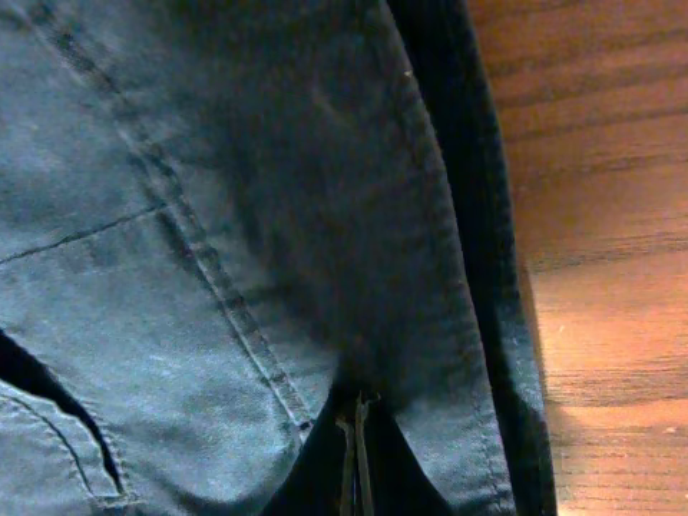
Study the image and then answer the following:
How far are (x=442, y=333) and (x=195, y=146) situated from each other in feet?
0.197

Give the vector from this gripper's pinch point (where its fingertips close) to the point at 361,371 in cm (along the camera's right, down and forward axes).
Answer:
(0.3, -1.0, 0.6)

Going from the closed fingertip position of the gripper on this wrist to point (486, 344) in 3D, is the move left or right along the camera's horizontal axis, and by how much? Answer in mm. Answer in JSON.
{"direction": "right", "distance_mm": 28}

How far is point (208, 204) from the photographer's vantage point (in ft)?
0.301

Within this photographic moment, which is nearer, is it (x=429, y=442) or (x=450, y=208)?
(x=450, y=208)

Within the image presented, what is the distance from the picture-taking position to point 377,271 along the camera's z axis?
91 mm

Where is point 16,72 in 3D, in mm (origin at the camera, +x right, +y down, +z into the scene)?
(-60, -34, 86)

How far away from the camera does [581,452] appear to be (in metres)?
0.112

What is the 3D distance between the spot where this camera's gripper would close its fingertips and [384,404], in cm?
1.2

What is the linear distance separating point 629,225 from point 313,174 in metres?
0.059

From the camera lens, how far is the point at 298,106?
0.081m

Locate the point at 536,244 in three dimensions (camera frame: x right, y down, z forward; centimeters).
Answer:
(3.7, -0.3, 8.9)

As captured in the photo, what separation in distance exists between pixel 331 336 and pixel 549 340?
0.047 m

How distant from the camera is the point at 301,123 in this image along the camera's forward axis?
82 millimetres

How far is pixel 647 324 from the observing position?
9.3cm

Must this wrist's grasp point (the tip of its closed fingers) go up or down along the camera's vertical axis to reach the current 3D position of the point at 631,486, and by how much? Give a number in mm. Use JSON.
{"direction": "down", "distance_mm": 23}

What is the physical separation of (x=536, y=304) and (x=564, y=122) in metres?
0.037

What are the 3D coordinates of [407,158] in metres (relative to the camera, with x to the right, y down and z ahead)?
(0.011, -0.017, 0.081)

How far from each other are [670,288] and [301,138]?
0.076 m

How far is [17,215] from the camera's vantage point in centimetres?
10.0

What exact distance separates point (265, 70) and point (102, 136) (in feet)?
0.116

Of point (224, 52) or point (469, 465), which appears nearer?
point (224, 52)

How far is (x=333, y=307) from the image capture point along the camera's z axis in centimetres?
9.7

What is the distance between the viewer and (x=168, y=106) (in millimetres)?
84

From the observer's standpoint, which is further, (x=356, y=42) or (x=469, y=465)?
(x=469, y=465)
